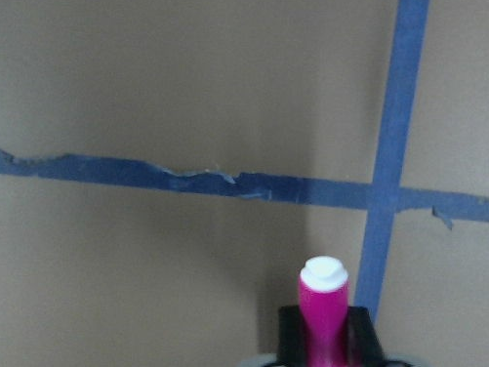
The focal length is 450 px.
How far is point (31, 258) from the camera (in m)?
0.166
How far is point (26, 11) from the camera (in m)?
0.141
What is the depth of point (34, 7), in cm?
14.0
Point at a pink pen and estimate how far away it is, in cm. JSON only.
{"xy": [323, 301], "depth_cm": 14.0}
